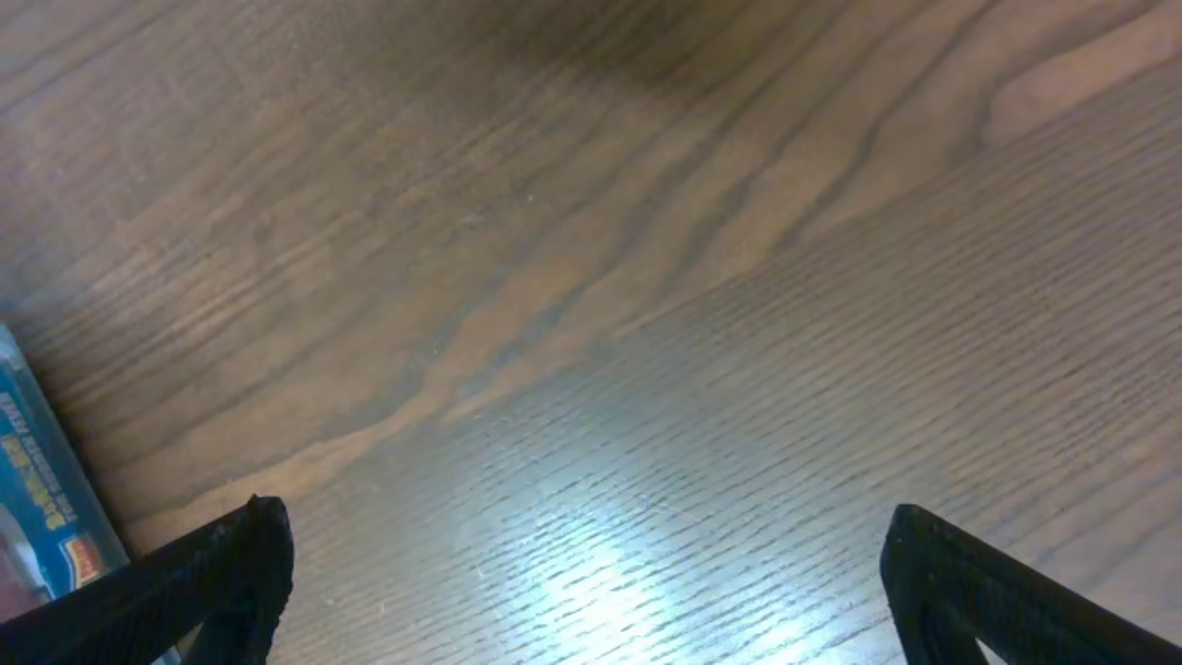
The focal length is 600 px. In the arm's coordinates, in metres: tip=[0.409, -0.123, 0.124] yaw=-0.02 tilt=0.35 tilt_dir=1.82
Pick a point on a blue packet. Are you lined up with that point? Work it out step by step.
Blue packet: pixel (60, 542)
Spot straight below the gripper: (621, 390)
Offset right in the picture ≈ -0.222 m
Offset up in the picture ≈ -0.064 m
Picture right, in the arm's axes = (cos(yaw), sin(yaw)) = (cos(-0.02), sin(-0.02)) = (1.000, -0.020)
Picture up, in the arm's axes = (-sin(yaw), cos(yaw)) = (0.020, 1.000)
Move = offset right * picture right + offset up * picture up = -0.222 * (1.000, -0.020) + (-0.064) * (0.020, 1.000) = (-0.223, -0.060) m
Target = tip + move = (0.409, -0.123) + (-0.223, -0.060) = (0.186, -0.183) m
Distance to move = sqrt((-0.223)^2 + (-0.060)^2) = 0.231 m
Lined up (within 0.02 m)? 0.231 >= 0.02, so no
